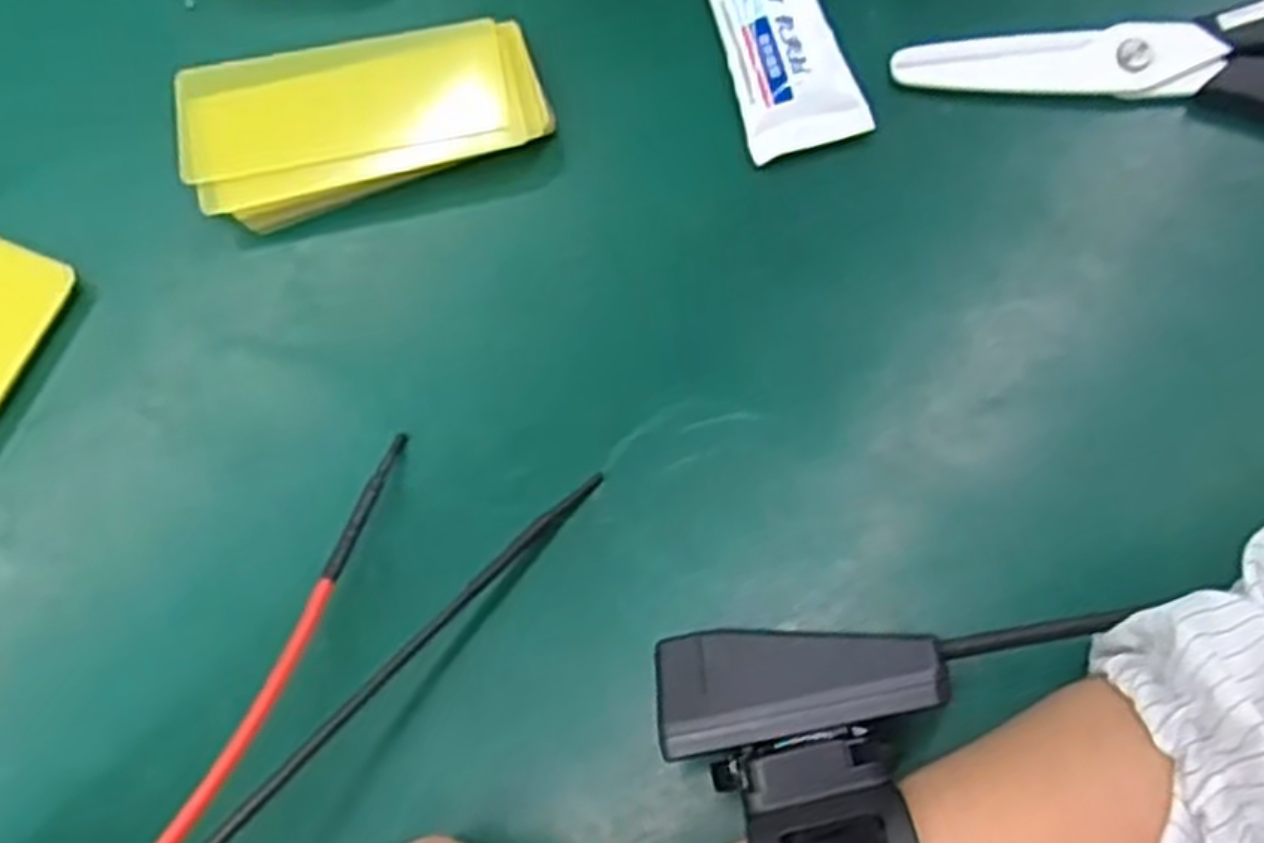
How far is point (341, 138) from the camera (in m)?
0.338
